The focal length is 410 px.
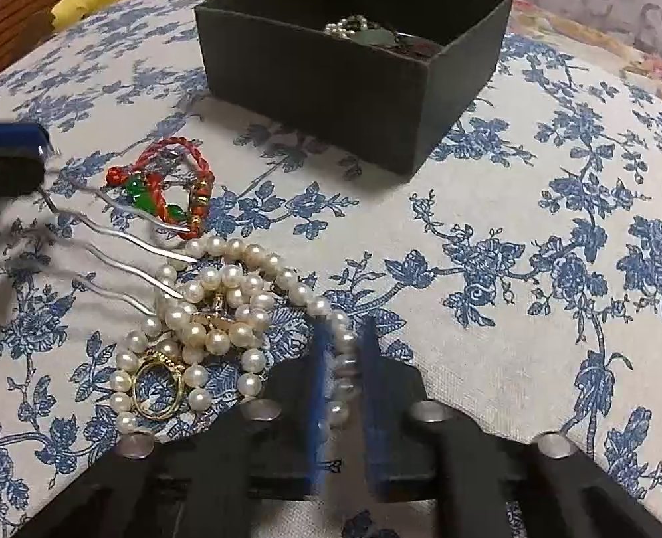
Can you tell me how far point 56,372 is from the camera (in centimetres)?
12.3

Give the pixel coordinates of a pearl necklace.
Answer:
(206,320)

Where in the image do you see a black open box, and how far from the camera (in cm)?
(352, 62), 14.1 cm

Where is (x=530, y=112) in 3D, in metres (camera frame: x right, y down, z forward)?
(0.116, -0.089, 0.205)

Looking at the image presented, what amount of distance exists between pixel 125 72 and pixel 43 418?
0.234 metres

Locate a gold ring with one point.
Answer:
(157, 390)

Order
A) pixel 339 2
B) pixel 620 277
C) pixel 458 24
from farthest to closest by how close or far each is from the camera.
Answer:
pixel 339 2, pixel 458 24, pixel 620 277

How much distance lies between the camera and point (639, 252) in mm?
147

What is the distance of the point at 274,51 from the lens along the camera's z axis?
15.9 cm

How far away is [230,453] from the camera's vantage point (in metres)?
0.070

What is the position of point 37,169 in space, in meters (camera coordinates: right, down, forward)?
(-0.104, -0.032, 0.114)

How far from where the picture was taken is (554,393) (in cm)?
11.8

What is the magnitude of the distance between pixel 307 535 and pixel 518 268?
0.119 meters

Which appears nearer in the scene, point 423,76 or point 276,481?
point 276,481

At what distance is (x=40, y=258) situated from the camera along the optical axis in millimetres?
152

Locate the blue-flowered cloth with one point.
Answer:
[578,260]

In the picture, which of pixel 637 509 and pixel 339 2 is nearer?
pixel 637 509

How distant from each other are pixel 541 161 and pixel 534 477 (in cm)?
16.3

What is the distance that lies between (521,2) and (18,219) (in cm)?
138.1

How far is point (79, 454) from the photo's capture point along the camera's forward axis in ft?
0.355

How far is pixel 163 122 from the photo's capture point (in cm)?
20.2
